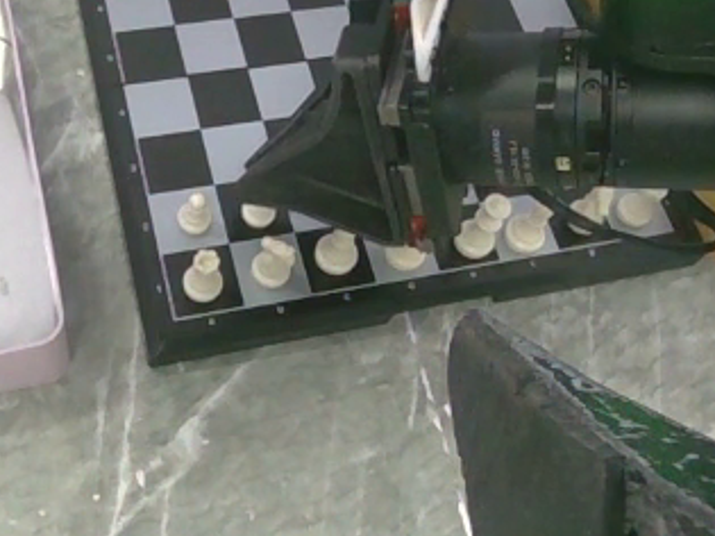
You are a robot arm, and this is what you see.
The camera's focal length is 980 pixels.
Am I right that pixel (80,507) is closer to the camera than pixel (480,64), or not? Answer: No
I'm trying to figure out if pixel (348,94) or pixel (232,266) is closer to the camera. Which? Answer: Pixel (348,94)
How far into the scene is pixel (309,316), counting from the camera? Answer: 45.0 cm
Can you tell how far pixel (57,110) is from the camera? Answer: 48.2 cm
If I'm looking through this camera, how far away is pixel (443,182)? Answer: 36.1 cm
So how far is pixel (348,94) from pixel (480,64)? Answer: 4.8 cm
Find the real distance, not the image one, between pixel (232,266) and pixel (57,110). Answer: 12.8 cm
